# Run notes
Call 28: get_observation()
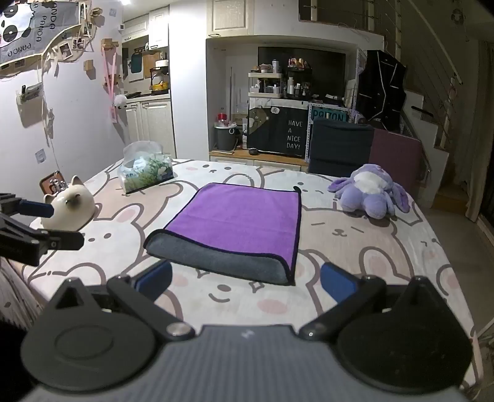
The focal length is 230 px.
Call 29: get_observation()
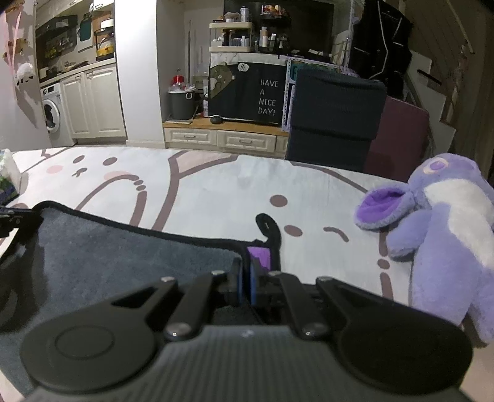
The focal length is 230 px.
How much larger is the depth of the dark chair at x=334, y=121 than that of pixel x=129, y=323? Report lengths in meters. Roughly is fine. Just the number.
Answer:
0.8
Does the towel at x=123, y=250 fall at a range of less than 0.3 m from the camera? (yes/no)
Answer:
yes
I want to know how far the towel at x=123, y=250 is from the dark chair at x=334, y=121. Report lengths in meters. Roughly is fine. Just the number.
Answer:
0.9
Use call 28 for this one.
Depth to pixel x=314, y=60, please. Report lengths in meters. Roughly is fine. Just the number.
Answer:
2.0
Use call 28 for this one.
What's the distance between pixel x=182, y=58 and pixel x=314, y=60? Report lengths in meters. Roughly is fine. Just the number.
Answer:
1.4
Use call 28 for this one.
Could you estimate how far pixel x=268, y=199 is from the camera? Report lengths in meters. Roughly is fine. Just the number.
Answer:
0.6
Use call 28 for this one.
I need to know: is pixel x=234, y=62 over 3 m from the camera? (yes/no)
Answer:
no
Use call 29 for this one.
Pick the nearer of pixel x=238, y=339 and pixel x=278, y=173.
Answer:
pixel x=238, y=339
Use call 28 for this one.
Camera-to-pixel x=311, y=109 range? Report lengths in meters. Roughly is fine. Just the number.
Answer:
2.0
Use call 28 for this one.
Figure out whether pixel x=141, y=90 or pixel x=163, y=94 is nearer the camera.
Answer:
pixel x=163, y=94
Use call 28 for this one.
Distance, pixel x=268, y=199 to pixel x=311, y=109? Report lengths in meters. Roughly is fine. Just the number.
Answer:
1.7
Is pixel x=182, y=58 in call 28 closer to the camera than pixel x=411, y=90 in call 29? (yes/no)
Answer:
no
